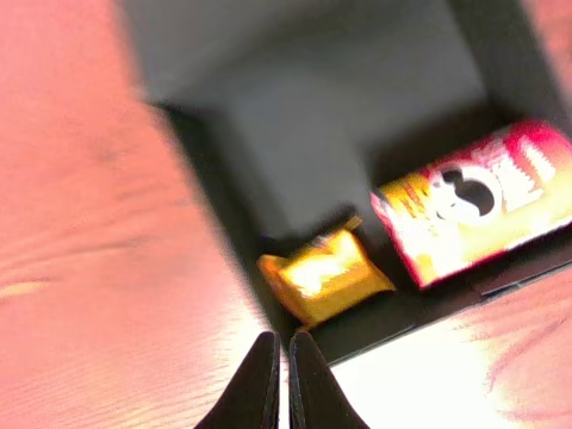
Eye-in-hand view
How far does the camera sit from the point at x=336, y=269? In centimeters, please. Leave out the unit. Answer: 26.4
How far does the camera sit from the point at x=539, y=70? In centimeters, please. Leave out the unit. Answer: 20.2
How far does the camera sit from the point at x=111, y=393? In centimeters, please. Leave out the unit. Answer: 32.5
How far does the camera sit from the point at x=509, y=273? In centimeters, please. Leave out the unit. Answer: 21.8
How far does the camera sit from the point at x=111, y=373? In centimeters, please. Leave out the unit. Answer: 32.3
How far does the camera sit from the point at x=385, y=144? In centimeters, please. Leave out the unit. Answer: 27.8
